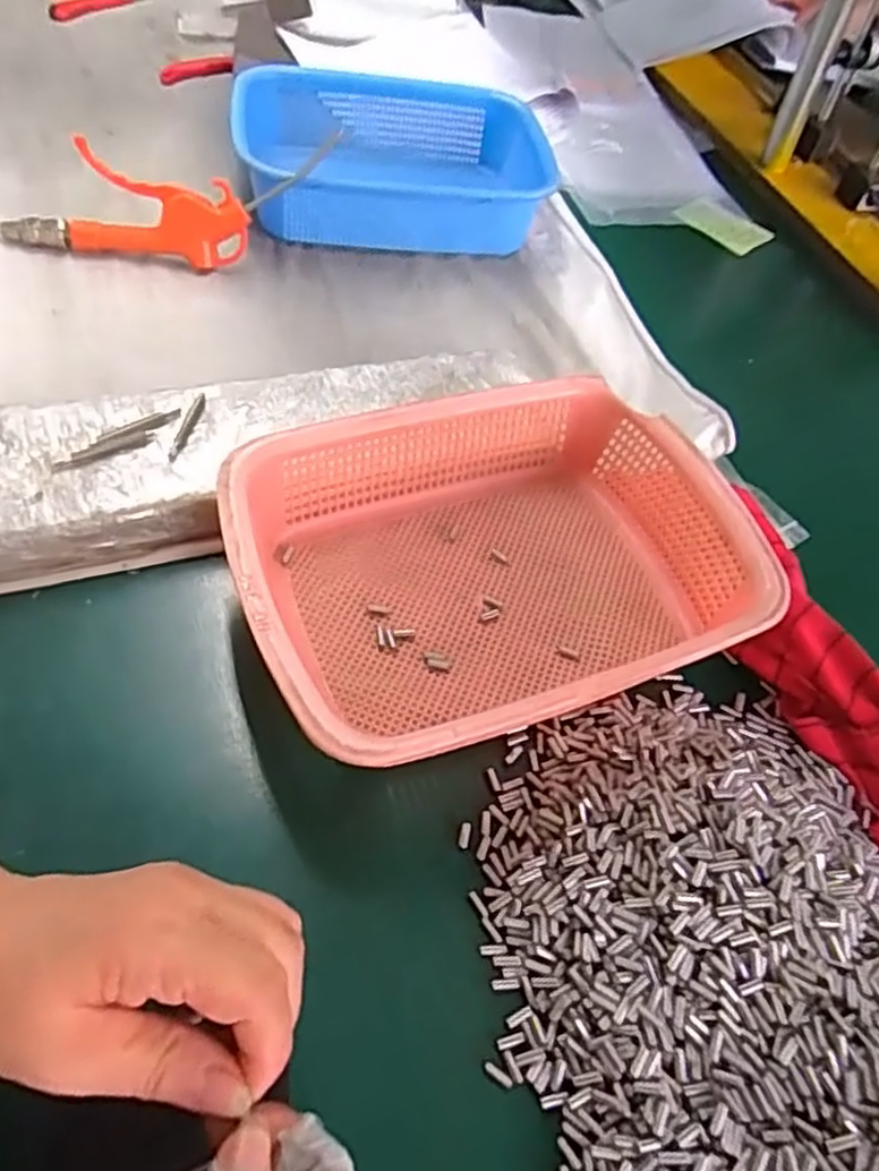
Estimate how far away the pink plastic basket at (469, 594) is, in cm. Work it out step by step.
Edges: (252, 638), (736, 491)
True size: about 30.2 cm
Size in pixels = sqrt((736 - 252)^2 + (638 - 491)^2) = 506 px
Focal length: about 790 px
Distance from the camera = focal length * true size / size in pixels = 790 * 30.2 / 506 = 47.2 cm
